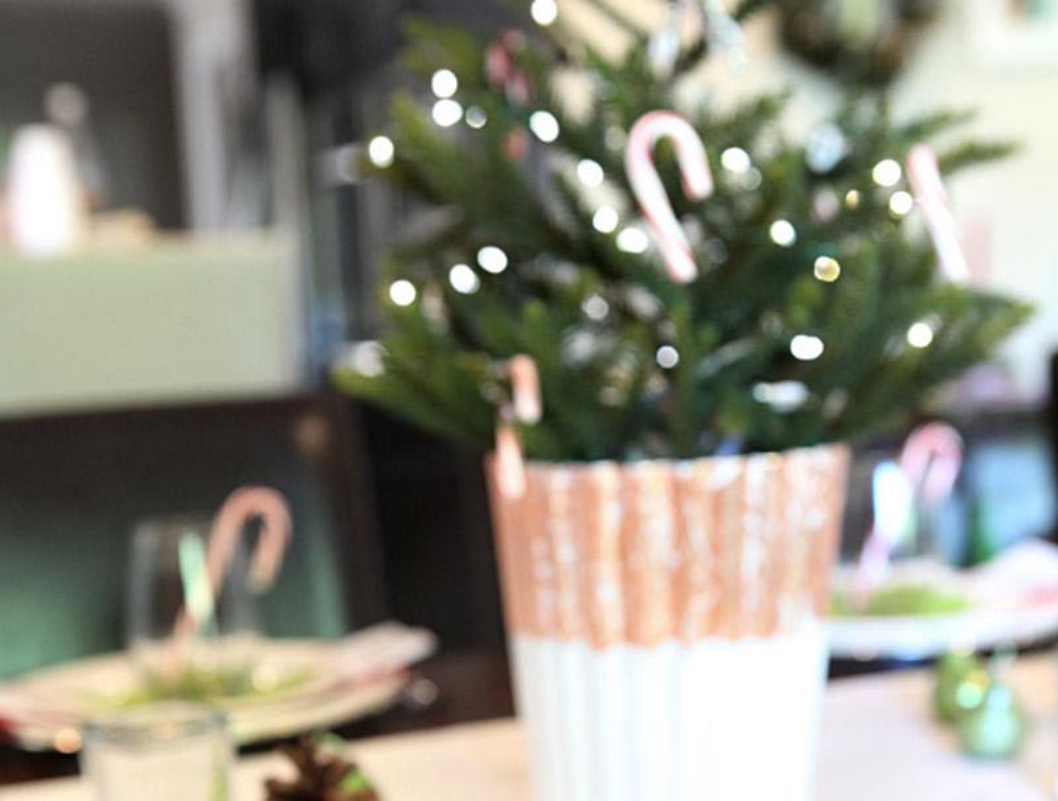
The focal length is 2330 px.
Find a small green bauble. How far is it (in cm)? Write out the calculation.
Pixel: (993, 726)
Opposite edges: (976, 756), (1012, 693)
Size in pixels = √((1012 - 976)² + (756 - 693)²) = 73 px
True size ≈ 4.1 cm
Depth = focal length × true size / size in pixels = 2330 × 4.1 / 73 = 130.9 cm
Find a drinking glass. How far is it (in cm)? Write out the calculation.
Pixel: (187, 595)
Opposite edges: (148, 520), (221, 672)
Size in pixels = √((221 - 148)² + (672 - 520)²) = 169 px
True size ≈ 11.0 cm
Depth = focal length × true size / size in pixels = 2330 × 11.0 / 169 = 151.7 cm
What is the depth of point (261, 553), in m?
1.817
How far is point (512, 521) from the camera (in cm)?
118.3
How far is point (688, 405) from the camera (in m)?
1.143
